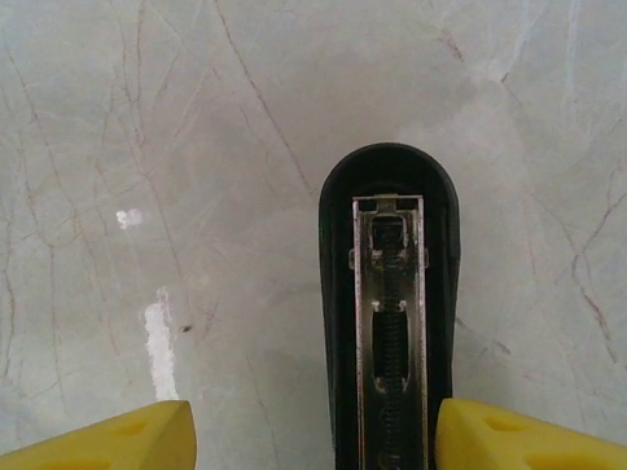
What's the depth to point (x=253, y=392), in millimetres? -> About 126 mm from the camera.
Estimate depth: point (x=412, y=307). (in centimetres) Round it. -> It's 10 cm away.
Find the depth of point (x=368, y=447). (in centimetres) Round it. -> Point (x=368, y=447) sits about 10 cm away.
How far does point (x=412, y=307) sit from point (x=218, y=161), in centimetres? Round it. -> They're about 7 cm apart.
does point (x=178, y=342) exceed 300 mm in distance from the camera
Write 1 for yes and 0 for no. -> 0
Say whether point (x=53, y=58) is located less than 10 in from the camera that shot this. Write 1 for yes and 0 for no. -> 1
